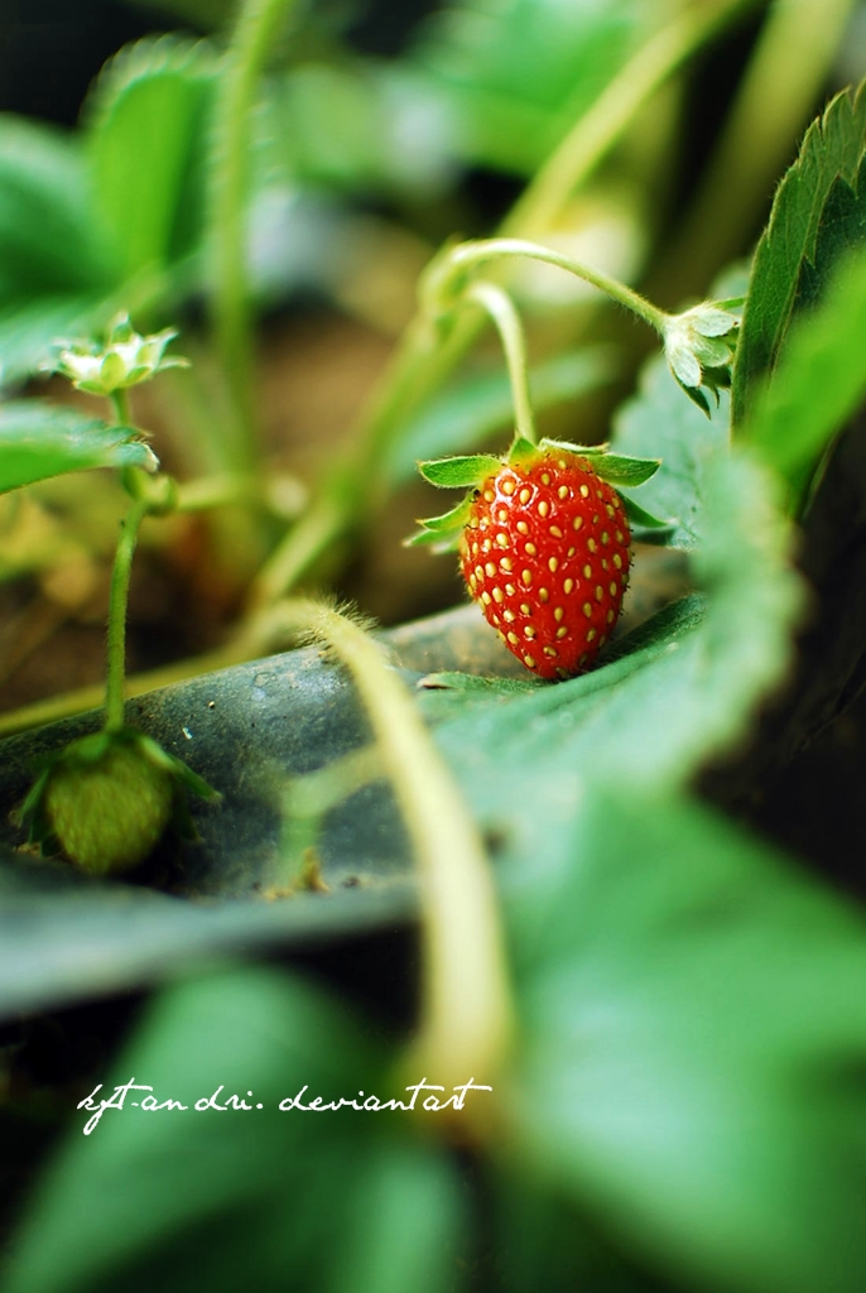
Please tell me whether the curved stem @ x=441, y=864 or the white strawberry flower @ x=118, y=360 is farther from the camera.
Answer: The white strawberry flower, I'd say.
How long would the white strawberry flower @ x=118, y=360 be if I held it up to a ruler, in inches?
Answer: Best guess, 0.7 in.
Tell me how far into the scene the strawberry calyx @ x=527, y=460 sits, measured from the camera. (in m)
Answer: Maybe 0.171 m.
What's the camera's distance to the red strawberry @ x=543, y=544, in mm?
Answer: I'd estimate 166 mm.
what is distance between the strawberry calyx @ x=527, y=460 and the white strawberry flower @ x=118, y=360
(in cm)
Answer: About 5.4 cm, straight-line.
